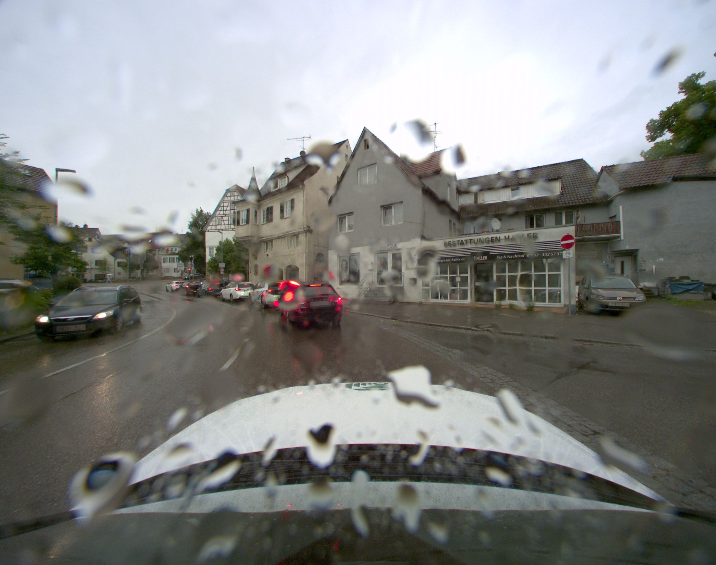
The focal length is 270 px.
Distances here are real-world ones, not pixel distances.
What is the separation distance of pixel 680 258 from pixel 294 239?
1051 inches

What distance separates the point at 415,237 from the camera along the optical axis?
52.5 ft

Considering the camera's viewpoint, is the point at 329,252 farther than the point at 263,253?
No

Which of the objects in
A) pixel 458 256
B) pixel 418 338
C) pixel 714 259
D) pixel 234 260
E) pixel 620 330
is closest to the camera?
pixel 418 338

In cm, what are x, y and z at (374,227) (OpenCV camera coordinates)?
(75, -349, 1782)

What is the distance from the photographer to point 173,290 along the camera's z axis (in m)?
33.3

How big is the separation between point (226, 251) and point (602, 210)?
46.1 m

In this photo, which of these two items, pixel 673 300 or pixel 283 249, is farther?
pixel 283 249

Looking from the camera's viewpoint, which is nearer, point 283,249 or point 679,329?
point 679,329

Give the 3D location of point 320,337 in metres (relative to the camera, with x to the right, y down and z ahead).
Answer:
(-1.28, 1.71, 8.16)

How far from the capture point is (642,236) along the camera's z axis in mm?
17570

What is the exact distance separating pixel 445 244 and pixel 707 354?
10.2 metres

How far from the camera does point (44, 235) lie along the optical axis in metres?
12.2

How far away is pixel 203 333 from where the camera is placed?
818 cm

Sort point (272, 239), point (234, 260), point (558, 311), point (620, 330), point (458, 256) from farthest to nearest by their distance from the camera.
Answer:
point (234, 260) → point (272, 239) → point (458, 256) → point (558, 311) → point (620, 330)

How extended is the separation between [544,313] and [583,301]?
394cm

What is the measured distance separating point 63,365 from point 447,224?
2078cm

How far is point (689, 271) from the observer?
1654 centimetres

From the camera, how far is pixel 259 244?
88.3 ft

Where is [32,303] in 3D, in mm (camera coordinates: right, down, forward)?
(-12328, 834, 9994)

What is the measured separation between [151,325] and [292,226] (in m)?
14.3

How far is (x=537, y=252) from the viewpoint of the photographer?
38.3 ft

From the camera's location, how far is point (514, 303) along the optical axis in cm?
1255
